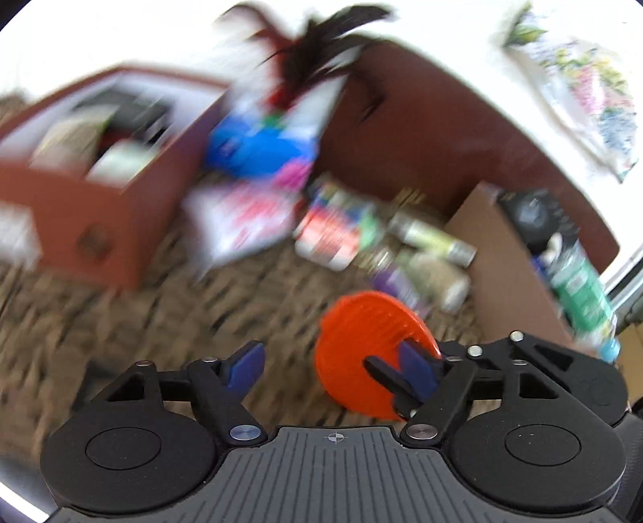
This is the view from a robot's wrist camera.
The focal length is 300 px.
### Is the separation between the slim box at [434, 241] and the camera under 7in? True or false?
False

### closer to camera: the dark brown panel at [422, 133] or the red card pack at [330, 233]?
The red card pack

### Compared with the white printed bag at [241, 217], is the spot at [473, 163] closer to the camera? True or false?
False

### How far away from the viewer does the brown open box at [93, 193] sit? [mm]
129mm

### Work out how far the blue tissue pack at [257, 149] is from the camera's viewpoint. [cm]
34.1cm

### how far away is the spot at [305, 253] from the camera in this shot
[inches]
12.7in

